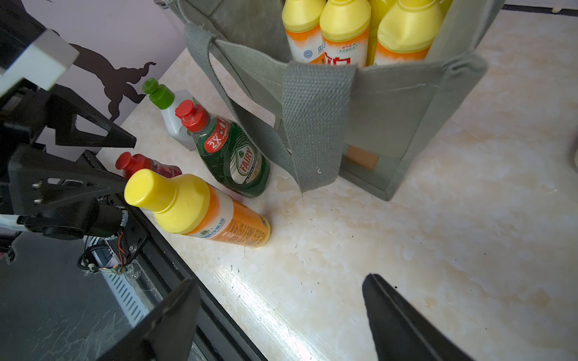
**Question:** Which way, left or right, should the yellow pump bottle at (346,15) be dragged across the image to reach the orange yellow-capped bottle at (193,209)?
**Answer:** Left.

**Question:** In the image, is the orange yellow-capped bottle at (193,209) up or down from the yellow pump bottle at (346,15)?
**Answer:** Down.

